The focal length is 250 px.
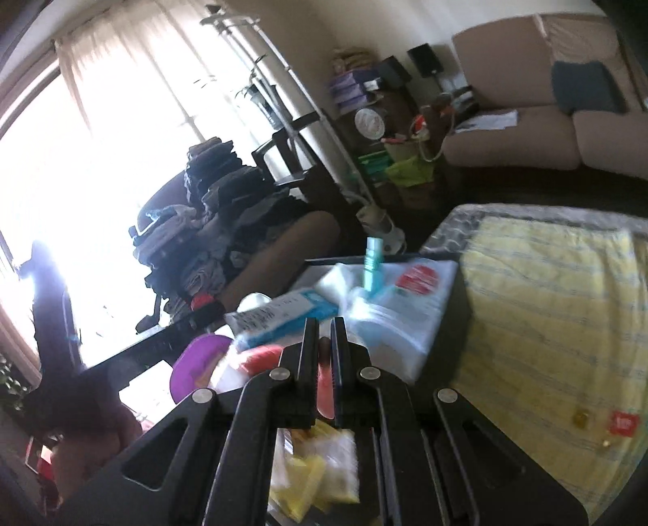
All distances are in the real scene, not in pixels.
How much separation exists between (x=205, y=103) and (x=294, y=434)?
166.2cm

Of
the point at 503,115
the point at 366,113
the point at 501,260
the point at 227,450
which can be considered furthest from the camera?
the point at 366,113

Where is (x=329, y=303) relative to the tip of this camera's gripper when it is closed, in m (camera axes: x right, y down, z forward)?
(0.010, 0.030, 0.252)

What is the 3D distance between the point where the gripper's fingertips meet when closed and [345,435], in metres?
0.097

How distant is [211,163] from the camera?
93.7cm

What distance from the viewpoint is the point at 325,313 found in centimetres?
36.2

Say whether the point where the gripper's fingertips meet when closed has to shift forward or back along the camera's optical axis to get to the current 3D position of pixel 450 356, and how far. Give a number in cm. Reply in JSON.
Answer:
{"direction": "forward", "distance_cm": 10.5}

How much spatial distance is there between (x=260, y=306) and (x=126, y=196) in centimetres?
136.7

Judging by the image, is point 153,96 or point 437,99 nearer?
point 437,99

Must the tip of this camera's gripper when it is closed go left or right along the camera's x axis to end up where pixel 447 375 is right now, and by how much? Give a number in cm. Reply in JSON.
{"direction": "right", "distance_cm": 14.0}

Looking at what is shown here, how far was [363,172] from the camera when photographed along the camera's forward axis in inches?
50.87

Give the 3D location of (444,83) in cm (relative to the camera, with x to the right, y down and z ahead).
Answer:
(83.4, -121.3, 124.6)

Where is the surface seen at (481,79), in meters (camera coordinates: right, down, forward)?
(0.899, -1.024, 0.916)

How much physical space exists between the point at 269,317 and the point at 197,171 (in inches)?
34.29

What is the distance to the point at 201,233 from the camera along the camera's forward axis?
895mm

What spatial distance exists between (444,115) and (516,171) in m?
0.418

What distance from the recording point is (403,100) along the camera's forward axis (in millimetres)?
1426

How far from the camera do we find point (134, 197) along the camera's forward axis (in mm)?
1125

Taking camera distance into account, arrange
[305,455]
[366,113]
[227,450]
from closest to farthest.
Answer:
[227,450]
[305,455]
[366,113]

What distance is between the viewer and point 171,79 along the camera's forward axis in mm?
1044

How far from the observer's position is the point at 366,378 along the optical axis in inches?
3.04

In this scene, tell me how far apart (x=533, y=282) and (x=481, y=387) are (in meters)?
0.177

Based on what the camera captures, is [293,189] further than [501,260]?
Yes

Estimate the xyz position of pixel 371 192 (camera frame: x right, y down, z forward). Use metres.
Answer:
(0.271, -0.372, 1.324)

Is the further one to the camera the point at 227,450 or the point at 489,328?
the point at 489,328

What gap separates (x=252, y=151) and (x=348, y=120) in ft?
2.530

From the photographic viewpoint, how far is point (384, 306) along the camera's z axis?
0.240 metres
